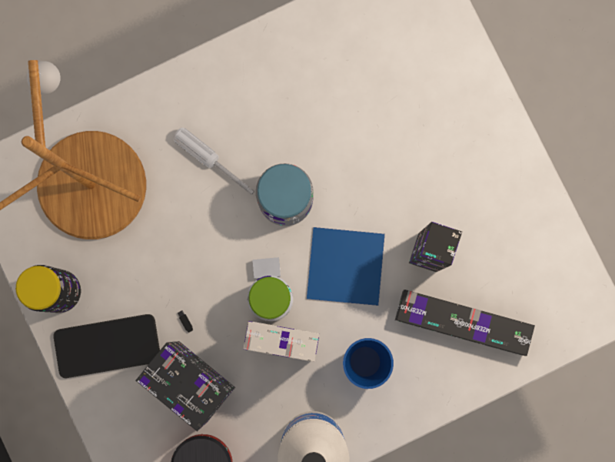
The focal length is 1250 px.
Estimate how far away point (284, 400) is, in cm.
176.4
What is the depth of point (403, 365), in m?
1.768
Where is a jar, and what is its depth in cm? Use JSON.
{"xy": [48, 289], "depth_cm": 162.5}
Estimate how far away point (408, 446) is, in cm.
240.4
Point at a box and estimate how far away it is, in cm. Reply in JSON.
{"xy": [464, 323], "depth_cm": 173.4}
